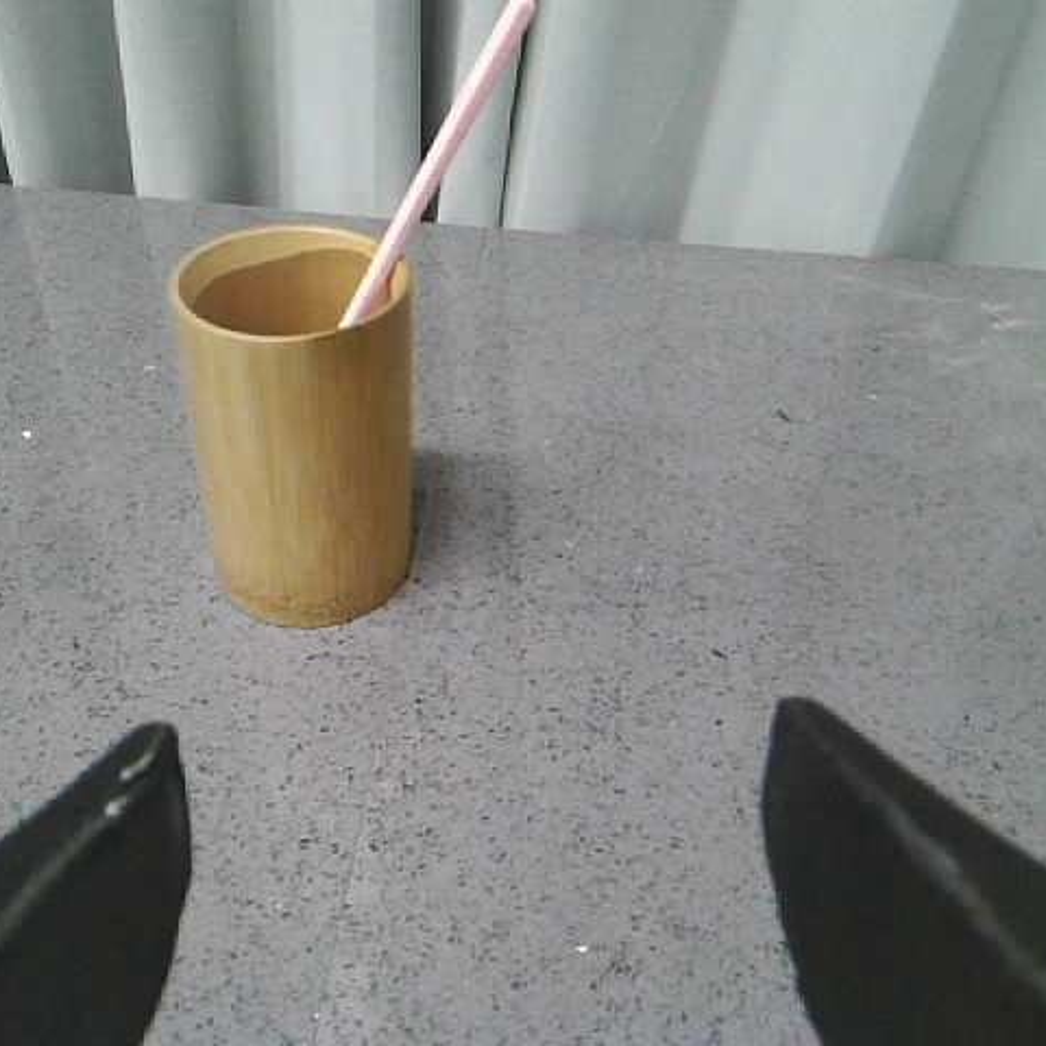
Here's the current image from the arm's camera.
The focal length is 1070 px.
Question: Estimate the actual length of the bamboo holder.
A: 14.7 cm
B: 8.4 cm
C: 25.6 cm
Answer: A: 14.7 cm

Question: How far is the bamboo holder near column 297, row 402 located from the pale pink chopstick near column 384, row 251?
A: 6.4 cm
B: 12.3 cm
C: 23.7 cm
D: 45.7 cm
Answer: A: 6.4 cm

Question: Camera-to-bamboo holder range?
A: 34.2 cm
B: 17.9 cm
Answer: A: 34.2 cm

